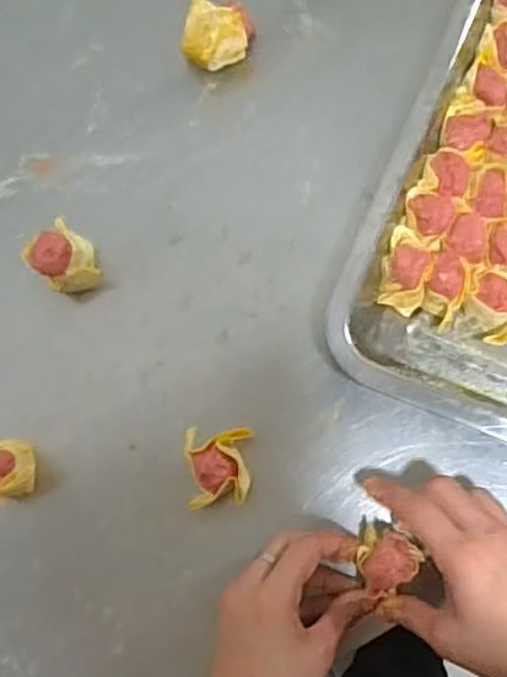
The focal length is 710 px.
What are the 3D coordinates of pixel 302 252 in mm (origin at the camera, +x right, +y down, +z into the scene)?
(34, -54, 472)

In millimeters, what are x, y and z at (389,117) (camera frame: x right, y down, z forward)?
(91, -141, 479)

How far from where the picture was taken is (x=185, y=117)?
50.5 cm

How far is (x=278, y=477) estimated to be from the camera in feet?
1.458

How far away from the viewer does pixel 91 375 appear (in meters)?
0.474

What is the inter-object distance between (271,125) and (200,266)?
0.105 meters

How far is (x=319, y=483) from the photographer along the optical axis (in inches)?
17.29

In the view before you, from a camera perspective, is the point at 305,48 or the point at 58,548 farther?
the point at 305,48

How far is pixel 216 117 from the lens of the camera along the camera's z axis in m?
0.502

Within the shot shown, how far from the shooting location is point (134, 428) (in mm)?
461

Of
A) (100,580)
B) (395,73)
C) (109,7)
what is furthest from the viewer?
(109,7)

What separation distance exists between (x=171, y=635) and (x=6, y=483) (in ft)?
0.440

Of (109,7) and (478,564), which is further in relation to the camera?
(109,7)

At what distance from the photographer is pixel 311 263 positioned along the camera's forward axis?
18.47 inches

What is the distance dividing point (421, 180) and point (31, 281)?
258 millimetres

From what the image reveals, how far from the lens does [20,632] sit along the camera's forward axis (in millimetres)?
441

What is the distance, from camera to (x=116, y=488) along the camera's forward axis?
454 millimetres

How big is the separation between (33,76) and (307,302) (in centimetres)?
23.7

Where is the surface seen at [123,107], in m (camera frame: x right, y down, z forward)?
(-0.083, -0.149, 0.515)

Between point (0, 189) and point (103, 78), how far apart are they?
0.335 feet

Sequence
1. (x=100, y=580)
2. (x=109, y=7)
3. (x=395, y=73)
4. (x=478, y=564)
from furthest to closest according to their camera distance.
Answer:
(x=109, y=7), (x=395, y=73), (x=100, y=580), (x=478, y=564)

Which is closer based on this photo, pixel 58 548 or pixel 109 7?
pixel 58 548

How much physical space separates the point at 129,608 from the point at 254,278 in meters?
0.223
